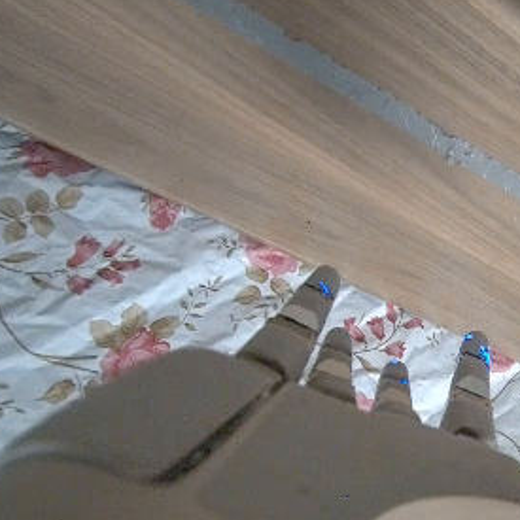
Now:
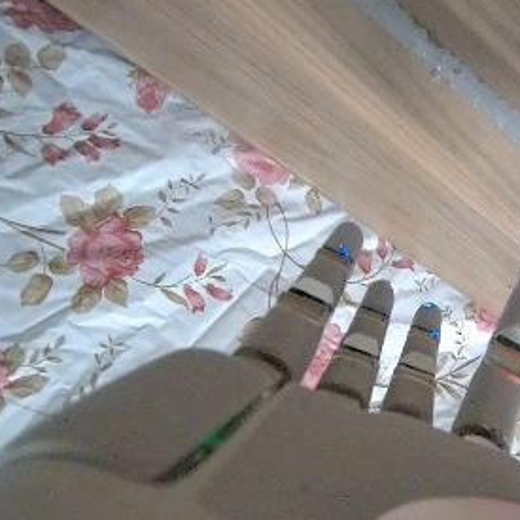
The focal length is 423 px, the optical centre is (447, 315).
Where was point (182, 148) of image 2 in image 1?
[197, 257]
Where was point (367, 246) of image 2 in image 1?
[377, 313]
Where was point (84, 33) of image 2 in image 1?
[96, 170]
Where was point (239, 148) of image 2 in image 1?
[250, 247]
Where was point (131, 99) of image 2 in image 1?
[145, 221]
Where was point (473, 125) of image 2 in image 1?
[481, 192]
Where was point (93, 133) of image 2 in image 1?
[114, 258]
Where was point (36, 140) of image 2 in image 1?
[62, 275]
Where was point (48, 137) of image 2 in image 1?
[72, 269]
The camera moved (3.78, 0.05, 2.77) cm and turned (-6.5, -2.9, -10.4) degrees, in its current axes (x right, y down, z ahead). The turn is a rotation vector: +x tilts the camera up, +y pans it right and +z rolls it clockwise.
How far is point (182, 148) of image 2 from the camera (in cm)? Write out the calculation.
Same point in image 1: (197, 257)
Lens distortion: small, but non-square pixels can throw off triangulation
Depth: about 39.4 cm
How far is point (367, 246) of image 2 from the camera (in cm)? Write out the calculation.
Same point in image 1: (377, 313)
Lens distortion: small, but non-square pixels can throw off triangulation
Depth: about 45.9 cm
